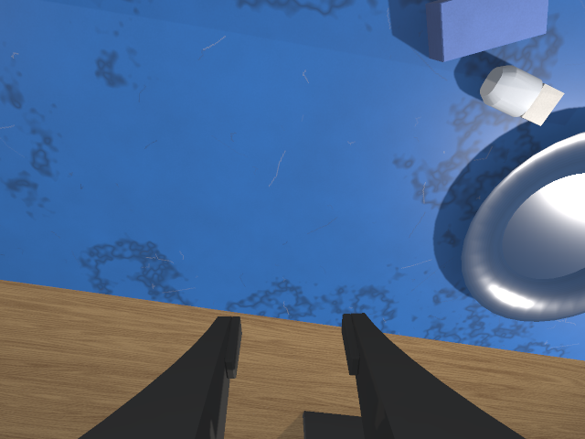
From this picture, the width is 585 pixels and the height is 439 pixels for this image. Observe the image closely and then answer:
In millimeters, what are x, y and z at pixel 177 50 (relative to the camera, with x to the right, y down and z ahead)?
(-64, -94, 204)

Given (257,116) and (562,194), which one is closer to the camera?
(257,116)

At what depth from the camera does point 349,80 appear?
215 mm

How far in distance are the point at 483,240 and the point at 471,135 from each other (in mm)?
76

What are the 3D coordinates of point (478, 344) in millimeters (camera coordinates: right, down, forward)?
(168, 112, 329)

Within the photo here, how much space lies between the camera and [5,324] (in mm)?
1496

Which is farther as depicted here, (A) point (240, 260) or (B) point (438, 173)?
(A) point (240, 260)

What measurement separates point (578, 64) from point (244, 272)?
0.827 ft

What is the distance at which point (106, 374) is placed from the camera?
5.466 ft

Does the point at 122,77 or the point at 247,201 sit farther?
the point at 247,201

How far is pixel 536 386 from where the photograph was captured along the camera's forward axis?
1.825 metres

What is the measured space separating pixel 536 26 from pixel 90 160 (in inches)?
10.37

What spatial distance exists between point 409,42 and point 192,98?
0.423ft

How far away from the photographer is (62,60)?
0.669 ft

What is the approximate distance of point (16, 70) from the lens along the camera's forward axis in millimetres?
206

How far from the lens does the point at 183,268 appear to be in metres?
0.276

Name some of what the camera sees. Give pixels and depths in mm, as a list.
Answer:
- block (481, 25): 184 mm
- plate (532, 239): 270 mm
- plug (519, 94): 204 mm

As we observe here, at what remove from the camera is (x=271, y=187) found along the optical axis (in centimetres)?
24.6
